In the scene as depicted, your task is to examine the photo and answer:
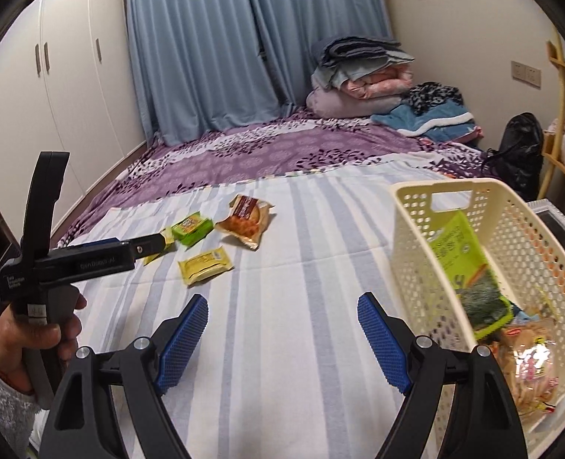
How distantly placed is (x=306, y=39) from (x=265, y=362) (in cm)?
178.7

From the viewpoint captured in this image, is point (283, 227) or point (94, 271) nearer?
point (94, 271)

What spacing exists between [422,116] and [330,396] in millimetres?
1254

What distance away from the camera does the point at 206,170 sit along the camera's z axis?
89.7cm

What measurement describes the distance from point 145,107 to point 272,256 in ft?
5.026

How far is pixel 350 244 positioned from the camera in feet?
1.025

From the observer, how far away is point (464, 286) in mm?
165

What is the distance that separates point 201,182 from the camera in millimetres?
790

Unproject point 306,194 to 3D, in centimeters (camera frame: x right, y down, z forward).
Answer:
(5.0, -7.4, 47.4)

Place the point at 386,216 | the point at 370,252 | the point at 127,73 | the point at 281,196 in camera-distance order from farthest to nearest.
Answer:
1. the point at 127,73
2. the point at 281,196
3. the point at 386,216
4. the point at 370,252

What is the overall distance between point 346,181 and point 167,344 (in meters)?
0.502

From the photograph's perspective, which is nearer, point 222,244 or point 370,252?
point 370,252

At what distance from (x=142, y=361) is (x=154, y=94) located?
1.679 meters

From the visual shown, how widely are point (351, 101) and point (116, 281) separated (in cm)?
135.8

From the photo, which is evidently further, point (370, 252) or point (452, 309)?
point (370, 252)

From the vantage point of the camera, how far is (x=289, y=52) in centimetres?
118.3

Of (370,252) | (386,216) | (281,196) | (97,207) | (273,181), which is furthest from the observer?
(97,207)

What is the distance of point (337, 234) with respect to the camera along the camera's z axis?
1.107 ft

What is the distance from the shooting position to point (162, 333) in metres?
0.079

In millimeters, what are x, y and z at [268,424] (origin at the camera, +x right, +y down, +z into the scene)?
(-12, 172, 147)

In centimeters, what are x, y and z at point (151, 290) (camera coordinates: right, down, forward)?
(-20.5, 9.4, 30.8)

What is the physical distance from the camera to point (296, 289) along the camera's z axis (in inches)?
10.63

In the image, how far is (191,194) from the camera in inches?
28.41
